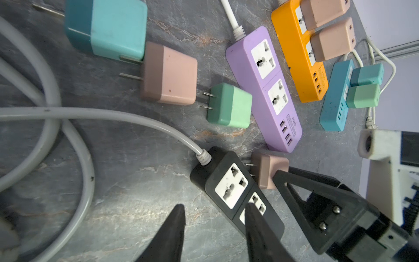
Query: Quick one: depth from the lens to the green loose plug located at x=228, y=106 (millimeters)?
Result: Its depth is about 155 millimeters.
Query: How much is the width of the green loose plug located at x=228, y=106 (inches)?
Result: 2 inches wide.
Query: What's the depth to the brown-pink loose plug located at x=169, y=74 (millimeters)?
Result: Looks like 121 millimeters.
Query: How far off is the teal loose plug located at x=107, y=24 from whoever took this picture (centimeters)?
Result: The depth is 10 centimeters.
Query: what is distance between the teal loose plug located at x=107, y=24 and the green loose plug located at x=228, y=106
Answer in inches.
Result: It's about 4 inches.
